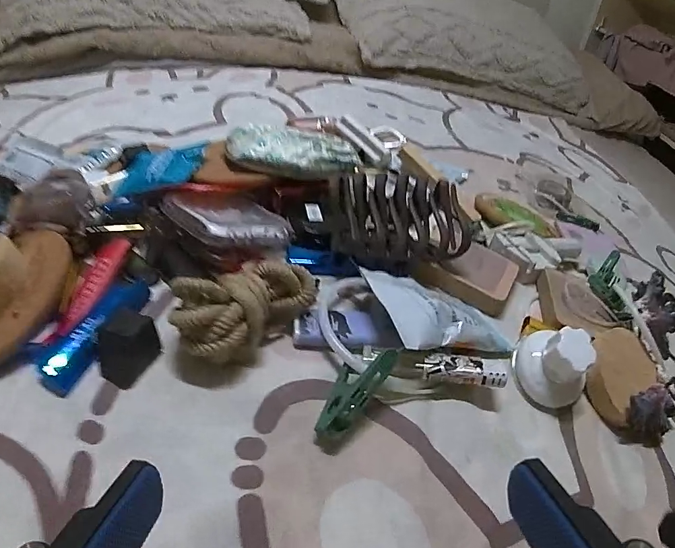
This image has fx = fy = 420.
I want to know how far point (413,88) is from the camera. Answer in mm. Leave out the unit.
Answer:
735
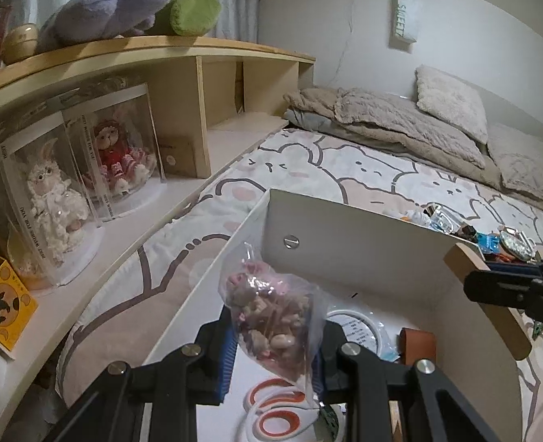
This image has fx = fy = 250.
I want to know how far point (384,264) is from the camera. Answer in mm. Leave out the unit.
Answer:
275
